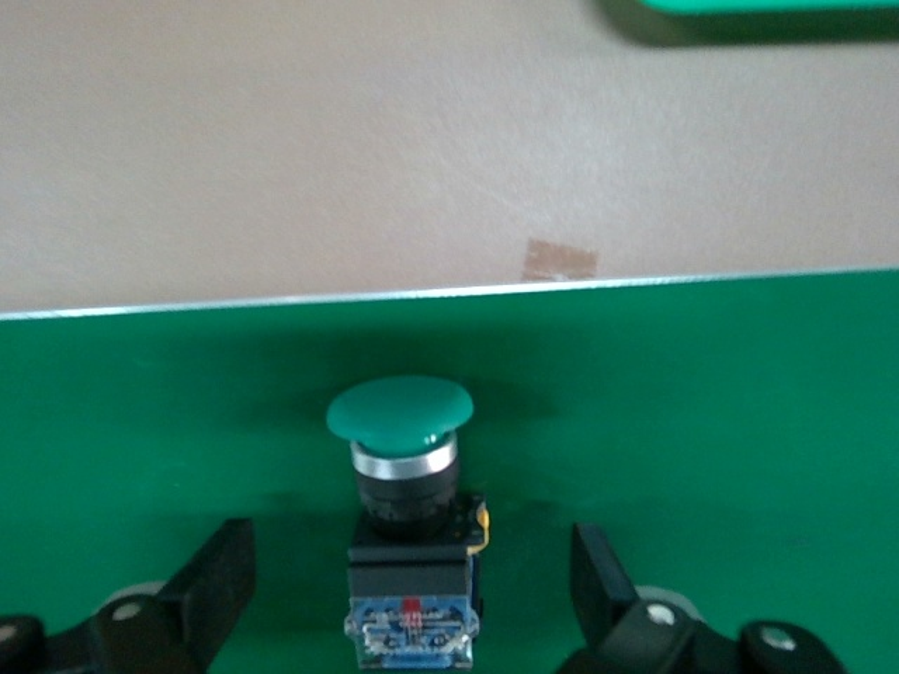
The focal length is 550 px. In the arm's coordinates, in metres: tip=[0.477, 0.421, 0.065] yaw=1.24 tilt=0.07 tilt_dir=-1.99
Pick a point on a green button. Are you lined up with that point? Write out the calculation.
Green button: pixel (402, 416)
Where the gripper would land: (417, 536)
Offset right in the picture ≈ -0.001 m
Offset up in the picture ≈ 0.041 m
Picture right, in the arm's axes = (cos(yaw), sin(yaw)) = (cos(1.24), sin(1.24)) = (0.325, 0.946)
Picture up, in the arm's axes = (-sin(yaw), cos(yaw)) = (-0.946, 0.325)
Move = offset right · picture right + offset up · picture up = -0.001 · (0.325, 0.946) + 0.041 · (-0.946, 0.325) = (-0.039, 0.012) m
Goal = tip + move = (0.477, 0.421) + (-0.039, 0.012) = (0.438, 0.433) m
Length of the move = √((-0.039)² + 0.012²) = 0.041 m
Lined up (within 0.02 m)? 0.041 ≥ 0.02, so no
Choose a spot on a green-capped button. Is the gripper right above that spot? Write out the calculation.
Green-capped button: pixel (405, 485)
Where the gripper would land: (417, 536)
Offset right in the picture ≈ 0.000 m
Offset up in the picture ≈ 0.024 m
Picture right, in the arm's axes = (cos(yaw), sin(yaw)) = (cos(1.24), sin(1.24)) = (0.325, 0.946)
Picture up, in the arm's axes = (-sin(yaw), cos(yaw)) = (-0.946, 0.325)
Move = offset right · picture right + offset up · picture up = 0.000 · (0.325, 0.946) + 0.024 · (-0.946, 0.325) = (-0.023, 0.008) m
Goal = tip + move = (0.477, 0.421) + (-0.023, 0.008) = (0.454, 0.429) m
Length of the move = √((-0.023)² + 0.008²) = 0.024 m
Lined up (within 0.02 m)? 0.024 ≥ 0.02, so no
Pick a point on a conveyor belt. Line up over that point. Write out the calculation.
Conveyor belt: pixel (703, 364)
Where the gripper would land: (417, 536)
Offset right in the picture ≈ 0.082 m
Offset up in the picture ≈ 0.053 m
Picture right, in the arm's axes = (cos(yaw), sin(yaw)) = (cos(1.24), sin(1.24)) = (0.325, 0.946)
Picture up, in the arm's axes = (-sin(yaw), cos(yaw)) = (-0.946, 0.325)
Move = offset right · picture right + offset up · picture up = 0.082 · (0.325, 0.946) + 0.053 · (-0.946, 0.325) = (-0.023, 0.095) m
Goal = tip + move = (0.477, 0.421) + (-0.023, 0.095) = (0.454, 0.516) m
Length of the move = √((-0.023)² + 0.095²) = 0.098 m
Lined up before the move (within 0.02 m)? 0.098 ≥ 0.02, so no
